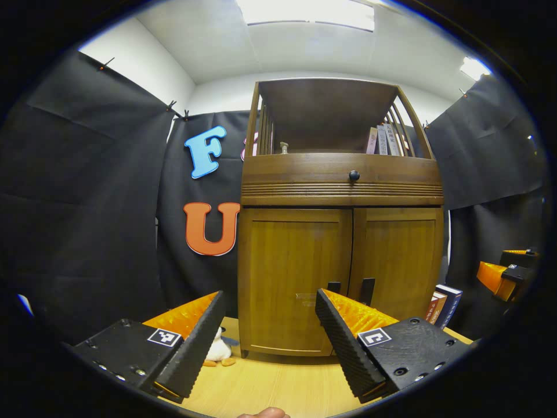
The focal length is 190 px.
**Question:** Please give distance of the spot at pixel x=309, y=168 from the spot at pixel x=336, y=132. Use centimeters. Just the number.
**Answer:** 59.7

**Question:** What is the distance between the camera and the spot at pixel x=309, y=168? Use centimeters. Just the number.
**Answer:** 43.3

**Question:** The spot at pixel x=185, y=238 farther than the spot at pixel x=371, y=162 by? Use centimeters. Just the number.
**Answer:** 44.0

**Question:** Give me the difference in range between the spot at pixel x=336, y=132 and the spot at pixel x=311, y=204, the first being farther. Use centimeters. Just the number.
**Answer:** 44.8

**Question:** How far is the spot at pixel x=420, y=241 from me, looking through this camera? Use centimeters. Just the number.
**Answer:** 36.6

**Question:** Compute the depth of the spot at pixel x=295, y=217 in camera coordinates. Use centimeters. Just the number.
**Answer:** 42.4

